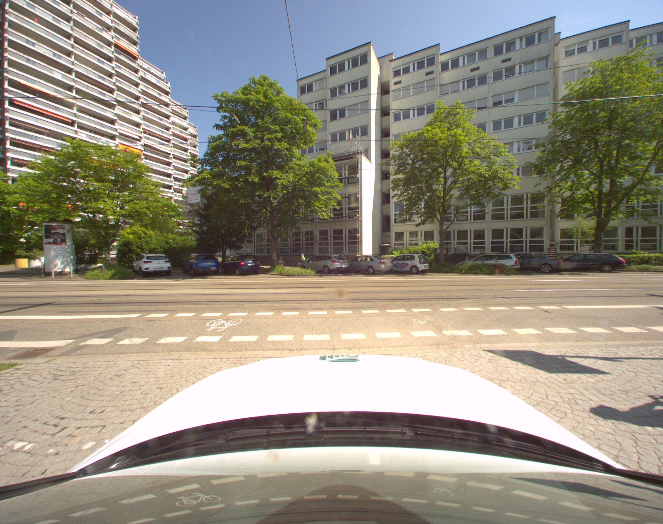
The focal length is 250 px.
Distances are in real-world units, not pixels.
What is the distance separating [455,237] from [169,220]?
51.2 meters

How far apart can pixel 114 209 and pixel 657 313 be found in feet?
92.3

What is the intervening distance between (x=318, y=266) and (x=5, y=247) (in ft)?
132

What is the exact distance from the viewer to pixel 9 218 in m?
29.0

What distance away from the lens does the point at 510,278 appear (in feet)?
47.3

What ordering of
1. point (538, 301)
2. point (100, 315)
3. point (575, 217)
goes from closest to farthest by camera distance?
1. point (100, 315)
2. point (538, 301)
3. point (575, 217)

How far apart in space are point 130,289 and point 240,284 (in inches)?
184

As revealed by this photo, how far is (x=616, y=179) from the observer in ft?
60.5

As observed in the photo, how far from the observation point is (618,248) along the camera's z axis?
2720 centimetres

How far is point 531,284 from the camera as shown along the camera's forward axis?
11533 millimetres

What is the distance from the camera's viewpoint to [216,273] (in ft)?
60.5

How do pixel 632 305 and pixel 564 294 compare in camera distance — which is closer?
pixel 632 305

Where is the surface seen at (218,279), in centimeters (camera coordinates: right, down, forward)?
(-744, 119, 1566)

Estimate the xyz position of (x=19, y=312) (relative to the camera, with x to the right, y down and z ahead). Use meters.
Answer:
(-9.01, 1.45, 7.05)

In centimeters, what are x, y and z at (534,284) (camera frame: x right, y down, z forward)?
(891, 108, 1113)

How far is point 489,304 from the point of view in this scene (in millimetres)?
7300

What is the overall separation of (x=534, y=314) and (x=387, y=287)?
17.6 ft

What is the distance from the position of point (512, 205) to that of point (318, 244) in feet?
82.6

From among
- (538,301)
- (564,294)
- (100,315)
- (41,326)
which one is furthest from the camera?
(564,294)

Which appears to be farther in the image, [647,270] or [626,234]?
[626,234]

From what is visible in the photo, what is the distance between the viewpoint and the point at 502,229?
3203cm

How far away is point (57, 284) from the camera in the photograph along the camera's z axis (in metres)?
14.0
